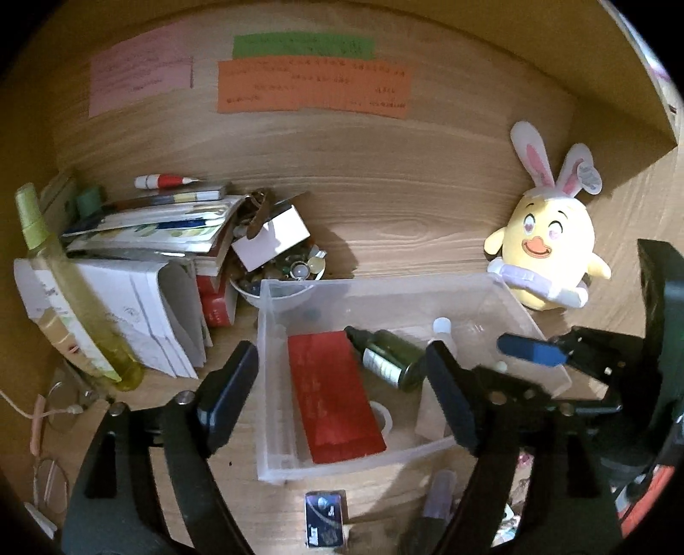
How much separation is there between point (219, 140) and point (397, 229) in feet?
0.837

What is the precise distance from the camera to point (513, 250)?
323 mm

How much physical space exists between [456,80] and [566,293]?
0.301 metres

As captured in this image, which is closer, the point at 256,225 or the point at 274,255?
the point at 256,225

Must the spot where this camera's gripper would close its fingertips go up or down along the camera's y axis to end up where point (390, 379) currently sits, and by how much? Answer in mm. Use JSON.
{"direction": "down", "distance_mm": 53}

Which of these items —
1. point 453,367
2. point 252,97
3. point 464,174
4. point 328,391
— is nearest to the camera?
point 453,367

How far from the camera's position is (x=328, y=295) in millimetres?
244

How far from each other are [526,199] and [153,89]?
50.4cm

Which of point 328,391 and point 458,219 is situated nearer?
point 328,391

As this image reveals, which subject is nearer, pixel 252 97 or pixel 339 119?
pixel 252 97

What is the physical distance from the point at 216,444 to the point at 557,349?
0.679ft

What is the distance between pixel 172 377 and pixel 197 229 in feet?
0.514

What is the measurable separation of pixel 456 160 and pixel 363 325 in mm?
245

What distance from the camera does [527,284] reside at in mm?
278

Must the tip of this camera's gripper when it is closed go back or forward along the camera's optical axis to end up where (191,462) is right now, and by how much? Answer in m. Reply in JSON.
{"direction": "back", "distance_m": 0.083}

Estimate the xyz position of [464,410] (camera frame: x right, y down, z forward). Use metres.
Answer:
(0.038, 0.042, 0.067)

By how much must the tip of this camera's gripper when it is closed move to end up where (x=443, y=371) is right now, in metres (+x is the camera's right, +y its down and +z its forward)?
(0.038, 0.001, -0.043)

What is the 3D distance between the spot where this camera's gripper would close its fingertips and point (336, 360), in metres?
0.094

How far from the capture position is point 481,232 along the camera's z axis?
0.386 metres

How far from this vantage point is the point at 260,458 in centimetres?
11.2

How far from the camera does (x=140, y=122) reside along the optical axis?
19.1 cm

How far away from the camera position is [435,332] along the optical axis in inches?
11.04

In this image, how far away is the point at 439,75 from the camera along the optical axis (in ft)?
0.736

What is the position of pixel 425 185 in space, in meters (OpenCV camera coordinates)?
(0.110, -0.119, 0.319)

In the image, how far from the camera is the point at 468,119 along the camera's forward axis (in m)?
0.264

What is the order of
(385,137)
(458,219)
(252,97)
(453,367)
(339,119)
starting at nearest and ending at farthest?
1. (453,367)
2. (252,97)
3. (339,119)
4. (385,137)
5. (458,219)

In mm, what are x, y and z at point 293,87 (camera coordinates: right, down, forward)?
(-49, -195, 217)
